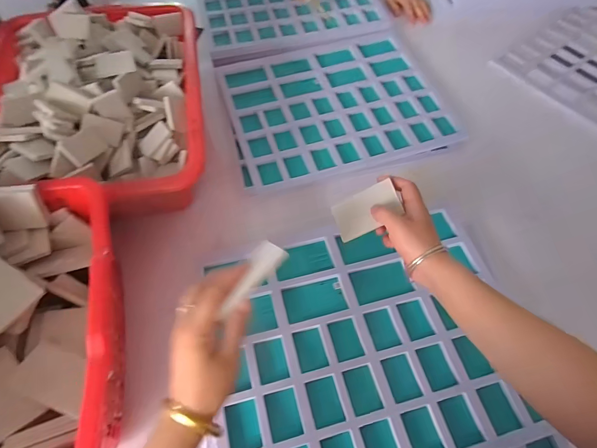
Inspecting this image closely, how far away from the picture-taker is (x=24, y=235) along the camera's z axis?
1.509 ft

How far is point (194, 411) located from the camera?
0.309 meters

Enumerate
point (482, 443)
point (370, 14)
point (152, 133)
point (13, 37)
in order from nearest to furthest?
point (482, 443), point (152, 133), point (13, 37), point (370, 14)

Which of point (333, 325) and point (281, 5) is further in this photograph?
point (281, 5)

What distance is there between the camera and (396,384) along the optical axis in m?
0.465

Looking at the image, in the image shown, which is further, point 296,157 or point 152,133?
point 296,157

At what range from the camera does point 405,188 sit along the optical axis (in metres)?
0.457

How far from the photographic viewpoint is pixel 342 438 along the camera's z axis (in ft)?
1.418

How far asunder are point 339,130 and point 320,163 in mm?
94

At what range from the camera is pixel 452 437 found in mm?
433

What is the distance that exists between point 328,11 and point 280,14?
4.49 inches

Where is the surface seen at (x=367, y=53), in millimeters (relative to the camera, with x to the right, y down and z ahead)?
(155, -382, 809)

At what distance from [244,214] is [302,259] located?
0.147 metres

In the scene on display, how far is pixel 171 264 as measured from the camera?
59.1 cm

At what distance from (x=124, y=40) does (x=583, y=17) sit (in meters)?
1.094

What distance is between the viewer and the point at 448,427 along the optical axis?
0.439m

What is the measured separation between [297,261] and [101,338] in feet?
0.918

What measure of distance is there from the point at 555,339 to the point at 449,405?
188mm

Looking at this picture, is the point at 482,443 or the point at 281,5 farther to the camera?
the point at 281,5

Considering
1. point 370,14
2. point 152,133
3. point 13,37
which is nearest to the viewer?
point 152,133

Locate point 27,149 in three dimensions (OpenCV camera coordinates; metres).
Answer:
(-0.371, -0.102, 0.495)

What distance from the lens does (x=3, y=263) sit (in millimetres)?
412

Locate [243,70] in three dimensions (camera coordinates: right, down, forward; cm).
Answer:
(-11.8, -33.0, 77.5)
